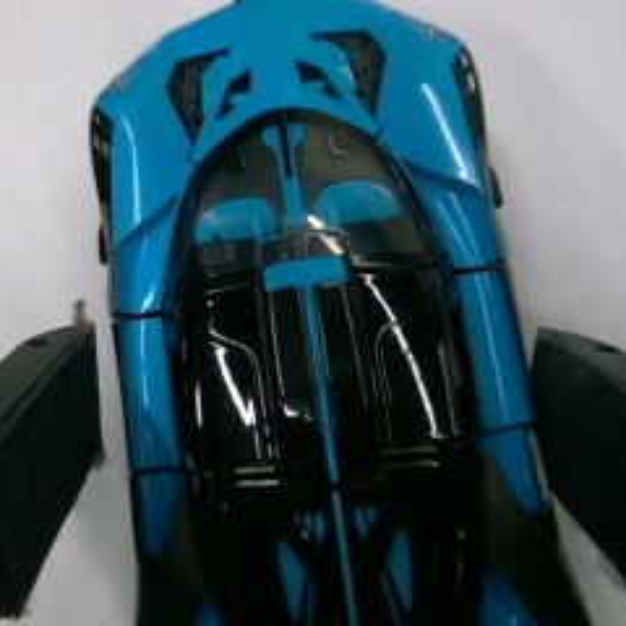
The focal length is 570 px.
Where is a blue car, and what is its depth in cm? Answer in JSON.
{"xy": [337, 486], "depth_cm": 6.9}
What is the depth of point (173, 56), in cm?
8.6
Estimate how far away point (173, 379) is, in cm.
7.5
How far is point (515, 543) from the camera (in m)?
0.07
